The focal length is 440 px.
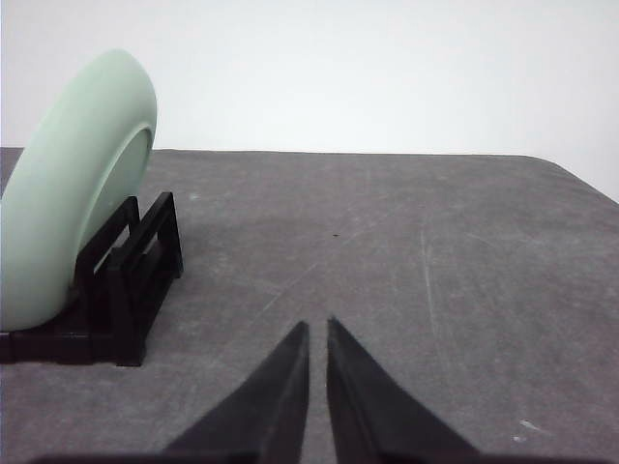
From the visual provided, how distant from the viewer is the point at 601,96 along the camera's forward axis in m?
0.71

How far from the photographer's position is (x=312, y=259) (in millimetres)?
426

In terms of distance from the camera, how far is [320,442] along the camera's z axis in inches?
9.81

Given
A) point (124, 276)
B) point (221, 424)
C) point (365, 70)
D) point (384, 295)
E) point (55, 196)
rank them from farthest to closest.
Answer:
point (365, 70) > point (384, 295) > point (124, 276) > point (55, 196) > point (221, 424)

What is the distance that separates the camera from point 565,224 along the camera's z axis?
51.5 centimetres

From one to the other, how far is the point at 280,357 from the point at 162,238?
28.8 centimetres

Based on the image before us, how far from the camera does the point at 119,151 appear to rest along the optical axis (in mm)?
257

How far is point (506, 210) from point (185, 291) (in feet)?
1.30

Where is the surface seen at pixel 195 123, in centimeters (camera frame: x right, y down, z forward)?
(-19.5, -17.2, 70.2)

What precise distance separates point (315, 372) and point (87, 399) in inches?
5.61

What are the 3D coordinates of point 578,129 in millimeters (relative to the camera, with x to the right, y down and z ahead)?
(433, -169, 730)

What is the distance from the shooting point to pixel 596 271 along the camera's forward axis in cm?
42.5

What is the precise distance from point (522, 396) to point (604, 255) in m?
0.25

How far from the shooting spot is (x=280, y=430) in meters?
0.07

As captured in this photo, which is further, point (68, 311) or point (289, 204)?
point (289, 204)

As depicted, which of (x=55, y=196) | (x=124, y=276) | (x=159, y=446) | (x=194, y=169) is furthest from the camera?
(x=194, y=169)

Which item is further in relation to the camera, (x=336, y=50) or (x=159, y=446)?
(x=336, y=50)

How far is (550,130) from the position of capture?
2.394 ft

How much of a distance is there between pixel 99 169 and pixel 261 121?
0.49 metres

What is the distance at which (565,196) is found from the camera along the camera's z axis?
0.59 m

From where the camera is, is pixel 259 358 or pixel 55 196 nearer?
pixel 55 196

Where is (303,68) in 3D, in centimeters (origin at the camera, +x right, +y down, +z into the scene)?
(-2.2, -24.9, 67.0)

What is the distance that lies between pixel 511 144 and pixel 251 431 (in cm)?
76.8
